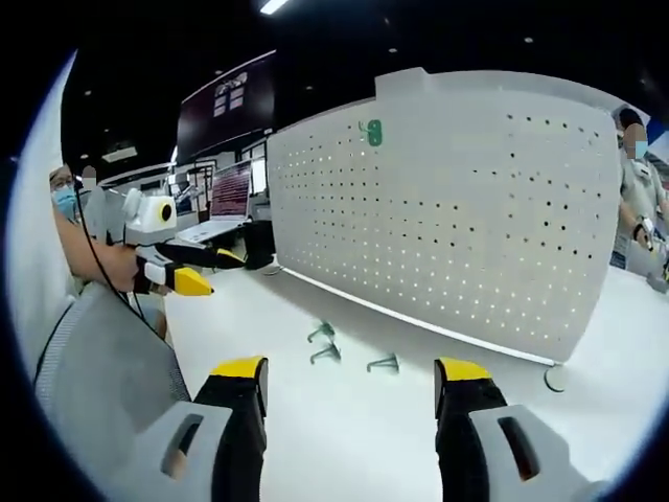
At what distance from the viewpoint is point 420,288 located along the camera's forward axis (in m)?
0.339

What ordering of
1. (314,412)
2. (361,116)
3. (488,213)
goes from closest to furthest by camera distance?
(314,412) < (488,213) < (361,116)

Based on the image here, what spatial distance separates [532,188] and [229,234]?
0.824 metres

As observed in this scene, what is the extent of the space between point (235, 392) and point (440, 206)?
30.2cm

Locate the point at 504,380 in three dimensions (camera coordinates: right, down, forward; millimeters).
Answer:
(216, 169, 211)

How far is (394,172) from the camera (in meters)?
0.312

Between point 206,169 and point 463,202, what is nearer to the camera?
point 463,202

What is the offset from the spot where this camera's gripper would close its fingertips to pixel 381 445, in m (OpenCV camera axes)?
(0.023, 0.137, 0.036)

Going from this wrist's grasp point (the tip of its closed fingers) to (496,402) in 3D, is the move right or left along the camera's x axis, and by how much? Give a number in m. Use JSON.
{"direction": "right", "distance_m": 0.040}

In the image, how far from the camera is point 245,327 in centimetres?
36.1

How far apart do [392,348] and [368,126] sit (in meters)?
0.353

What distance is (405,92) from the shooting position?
7.517 ft

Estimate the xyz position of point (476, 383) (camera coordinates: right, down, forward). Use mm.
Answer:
(52, 51, 68)

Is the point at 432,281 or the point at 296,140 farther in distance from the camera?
the point at 296,140

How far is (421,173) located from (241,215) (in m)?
0.707

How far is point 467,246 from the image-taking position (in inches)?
10.65

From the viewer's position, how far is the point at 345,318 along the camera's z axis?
39.3cm

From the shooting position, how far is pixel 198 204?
4.058 metres

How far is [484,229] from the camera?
24.8cm

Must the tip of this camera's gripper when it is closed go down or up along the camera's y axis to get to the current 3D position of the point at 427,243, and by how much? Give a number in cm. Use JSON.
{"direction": "up", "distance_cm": 7.6}

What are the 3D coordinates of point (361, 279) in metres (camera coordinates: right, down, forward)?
(0.027, 0.043, 0.422)

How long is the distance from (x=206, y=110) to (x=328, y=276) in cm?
86.4

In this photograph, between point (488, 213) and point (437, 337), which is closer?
point (488, 213)

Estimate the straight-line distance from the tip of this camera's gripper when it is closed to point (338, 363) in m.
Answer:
0.187

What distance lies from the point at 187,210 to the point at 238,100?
460.4 cm

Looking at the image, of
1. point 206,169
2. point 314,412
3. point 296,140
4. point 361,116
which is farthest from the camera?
point 206,169

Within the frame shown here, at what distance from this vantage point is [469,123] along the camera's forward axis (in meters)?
0.215
